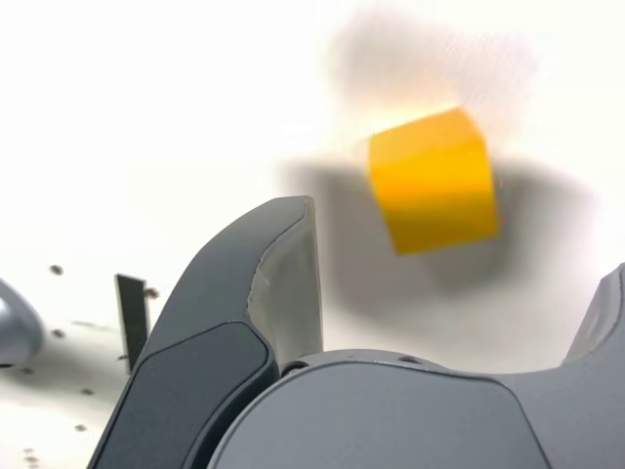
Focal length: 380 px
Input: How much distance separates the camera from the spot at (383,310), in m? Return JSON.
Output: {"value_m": 0.224}
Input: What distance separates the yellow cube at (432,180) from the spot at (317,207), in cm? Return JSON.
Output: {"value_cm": 7.5}
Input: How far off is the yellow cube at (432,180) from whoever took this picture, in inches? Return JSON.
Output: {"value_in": 5.0}
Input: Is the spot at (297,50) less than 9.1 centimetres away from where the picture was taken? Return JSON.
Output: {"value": false}
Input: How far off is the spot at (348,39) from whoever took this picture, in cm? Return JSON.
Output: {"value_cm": 15.0}
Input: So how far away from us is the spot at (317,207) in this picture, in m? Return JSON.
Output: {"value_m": 0.193}
